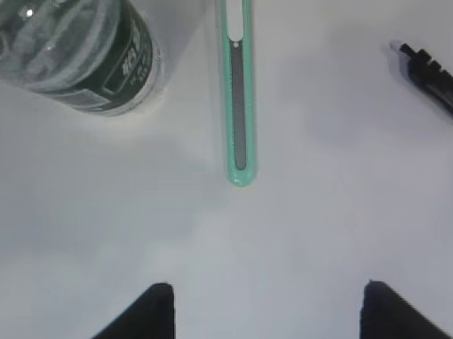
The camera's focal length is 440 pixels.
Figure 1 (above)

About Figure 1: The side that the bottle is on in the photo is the left.
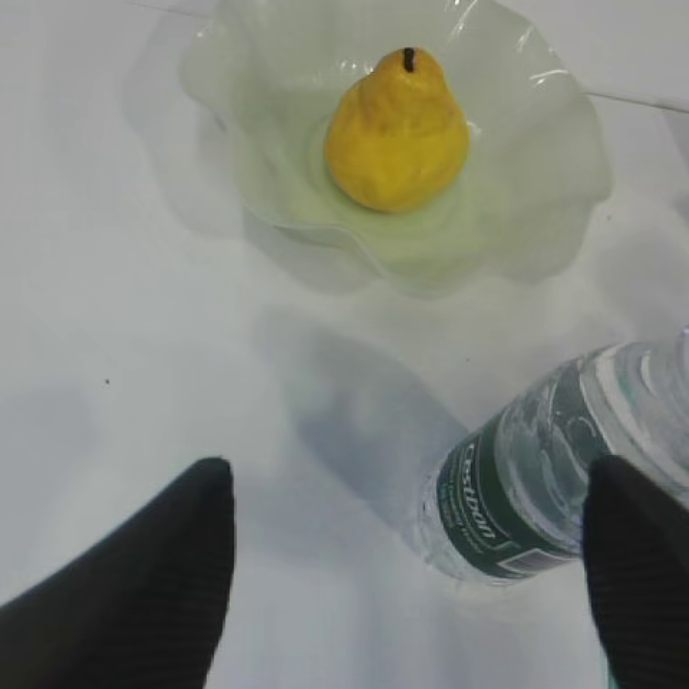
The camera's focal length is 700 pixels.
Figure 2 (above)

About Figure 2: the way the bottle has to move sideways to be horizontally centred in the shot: left.
